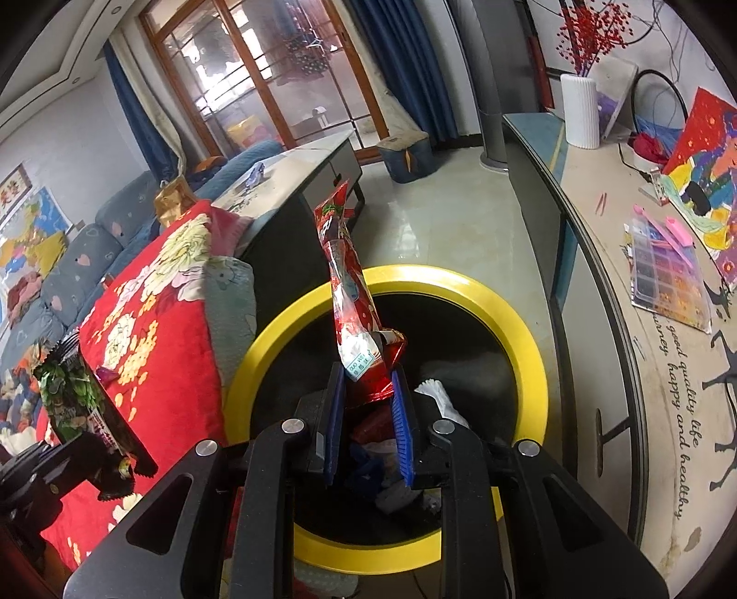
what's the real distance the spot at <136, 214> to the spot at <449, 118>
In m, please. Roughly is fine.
About 2.90 m.
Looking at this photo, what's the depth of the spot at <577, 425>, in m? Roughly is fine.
About 0.37 m.
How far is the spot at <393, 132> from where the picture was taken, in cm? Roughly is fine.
About 163 cm.
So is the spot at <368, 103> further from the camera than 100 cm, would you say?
Yes.
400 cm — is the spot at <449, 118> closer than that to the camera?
Yes.
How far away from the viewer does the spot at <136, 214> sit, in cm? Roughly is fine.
About 203 cm.
